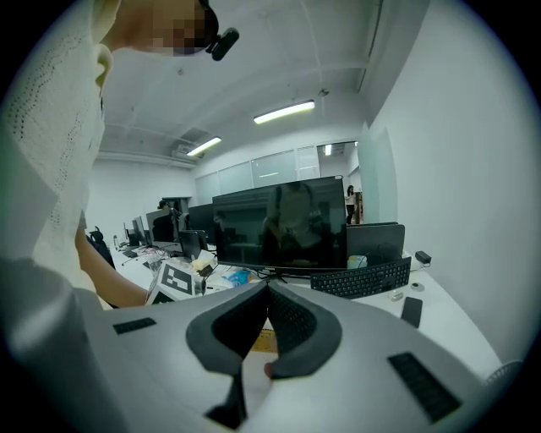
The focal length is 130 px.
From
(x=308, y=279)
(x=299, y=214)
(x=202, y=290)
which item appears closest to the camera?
(x=202, y=290)

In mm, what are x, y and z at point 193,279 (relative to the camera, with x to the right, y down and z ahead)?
(-137, 108, 194)

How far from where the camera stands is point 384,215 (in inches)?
67.43

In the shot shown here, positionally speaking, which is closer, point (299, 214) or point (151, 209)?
point (299, 214)

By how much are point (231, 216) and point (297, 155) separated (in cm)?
270.0

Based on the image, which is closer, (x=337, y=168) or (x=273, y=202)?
(x=273, y=202)

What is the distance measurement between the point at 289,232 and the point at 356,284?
32.6cm

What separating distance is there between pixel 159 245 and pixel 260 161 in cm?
282.5

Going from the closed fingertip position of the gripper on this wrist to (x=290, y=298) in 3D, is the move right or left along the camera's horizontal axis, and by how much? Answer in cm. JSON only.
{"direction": "right", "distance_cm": 2.0}

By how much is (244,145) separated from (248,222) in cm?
324.9

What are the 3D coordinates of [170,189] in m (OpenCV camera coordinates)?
(-3.179, -0.928, 3.400)

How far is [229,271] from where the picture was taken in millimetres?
665

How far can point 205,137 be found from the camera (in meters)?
3.24

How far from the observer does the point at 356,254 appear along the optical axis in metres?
0.48

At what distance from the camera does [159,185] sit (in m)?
3.07

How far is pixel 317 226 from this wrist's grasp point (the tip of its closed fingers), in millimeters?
400

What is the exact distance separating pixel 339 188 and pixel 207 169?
13.871 feet

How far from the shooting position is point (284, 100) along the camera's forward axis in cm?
228.7

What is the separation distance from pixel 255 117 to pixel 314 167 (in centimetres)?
160.5

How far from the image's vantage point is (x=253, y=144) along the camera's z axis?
3.00m

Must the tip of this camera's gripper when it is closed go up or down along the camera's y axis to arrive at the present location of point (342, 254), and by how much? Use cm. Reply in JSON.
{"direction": "down", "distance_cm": 7.8}

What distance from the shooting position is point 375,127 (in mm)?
1532

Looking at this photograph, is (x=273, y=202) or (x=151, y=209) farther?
(x=151, y=209)

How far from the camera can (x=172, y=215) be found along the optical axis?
0.81m

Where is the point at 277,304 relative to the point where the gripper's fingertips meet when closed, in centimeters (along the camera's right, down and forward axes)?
(1.3, 1.0, -2.2)

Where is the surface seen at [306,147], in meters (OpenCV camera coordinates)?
(0.821, -1.621, 2.614)

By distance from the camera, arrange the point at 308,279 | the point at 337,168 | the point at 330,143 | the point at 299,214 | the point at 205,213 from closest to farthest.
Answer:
the point at 299,214 → the point at 308,279 → the point at 205,213 → the point at 330,143 → the point at 337,168
